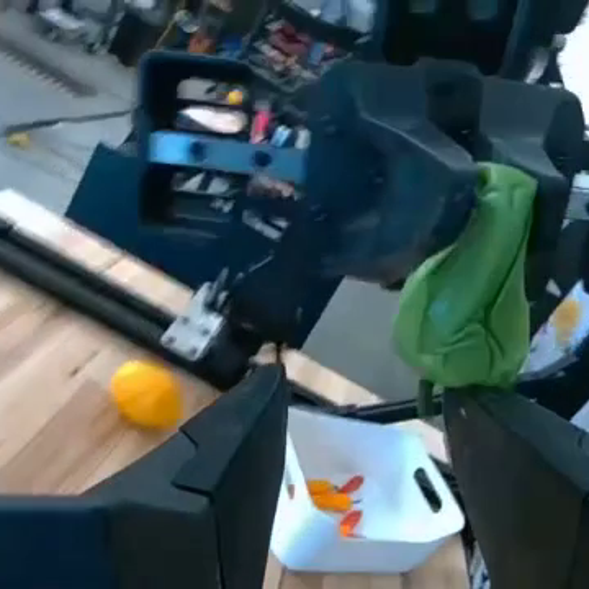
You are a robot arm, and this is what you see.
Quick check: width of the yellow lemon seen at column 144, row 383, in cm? I'd estimate 6.6cm.
